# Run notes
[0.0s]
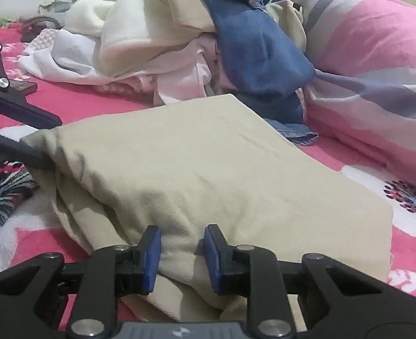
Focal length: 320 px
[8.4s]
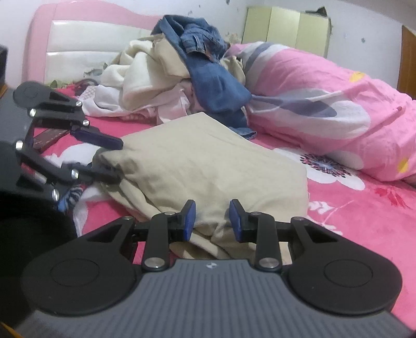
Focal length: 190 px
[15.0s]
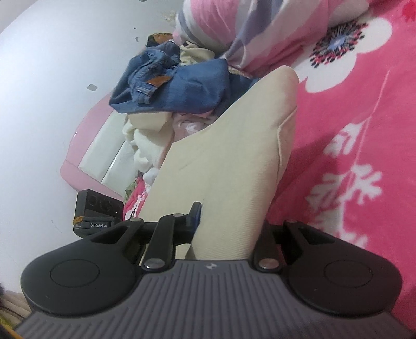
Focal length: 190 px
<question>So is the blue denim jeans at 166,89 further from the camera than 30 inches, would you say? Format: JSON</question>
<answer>{"value": false}</answer>
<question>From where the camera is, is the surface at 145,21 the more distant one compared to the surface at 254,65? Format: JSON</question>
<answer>{"value": true}</answer>
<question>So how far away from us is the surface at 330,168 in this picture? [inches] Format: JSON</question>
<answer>{"value_in": 6.6}</answer>
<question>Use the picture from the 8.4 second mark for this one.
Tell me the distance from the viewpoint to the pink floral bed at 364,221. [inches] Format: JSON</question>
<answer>{"value_in": 9.2}</answer>
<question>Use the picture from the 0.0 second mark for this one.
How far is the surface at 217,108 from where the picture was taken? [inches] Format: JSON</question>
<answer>{"value_in": 11.5}</answer>
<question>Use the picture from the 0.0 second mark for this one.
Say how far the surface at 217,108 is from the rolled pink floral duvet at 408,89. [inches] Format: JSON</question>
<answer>{"value_in": 12.1}</answer>
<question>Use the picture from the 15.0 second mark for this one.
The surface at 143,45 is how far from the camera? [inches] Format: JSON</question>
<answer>{"value_in": 60.7}</answer>
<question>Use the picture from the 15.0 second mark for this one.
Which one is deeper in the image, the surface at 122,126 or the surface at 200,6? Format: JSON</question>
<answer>{"value": "surface at 122,126"}</answer>
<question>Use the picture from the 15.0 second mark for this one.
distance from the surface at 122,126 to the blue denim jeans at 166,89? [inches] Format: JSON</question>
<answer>{"value_in": 38.7}</answer>
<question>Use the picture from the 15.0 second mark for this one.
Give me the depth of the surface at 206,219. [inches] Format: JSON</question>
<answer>{"value_in": 3.5}</answer>
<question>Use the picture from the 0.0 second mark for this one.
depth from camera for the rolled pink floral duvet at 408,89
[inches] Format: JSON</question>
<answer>{"value_in": 15.2}</answer>
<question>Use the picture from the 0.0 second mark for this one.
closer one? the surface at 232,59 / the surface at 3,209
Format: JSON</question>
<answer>{"value": "surface at 3,209"}</answer>
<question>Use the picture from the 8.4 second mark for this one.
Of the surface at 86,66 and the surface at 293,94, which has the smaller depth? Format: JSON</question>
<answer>{"value": "surface at 293,94"}</answer>
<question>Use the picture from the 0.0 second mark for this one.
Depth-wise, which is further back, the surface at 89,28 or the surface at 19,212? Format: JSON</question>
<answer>{"value": "surface at 89,28"}</answer>
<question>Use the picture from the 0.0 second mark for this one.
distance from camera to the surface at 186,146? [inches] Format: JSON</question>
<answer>{"value_in": 8.5}</answer>
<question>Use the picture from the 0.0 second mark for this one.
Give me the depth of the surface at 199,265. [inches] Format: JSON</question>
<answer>{"value_in": 5.4}</answer>
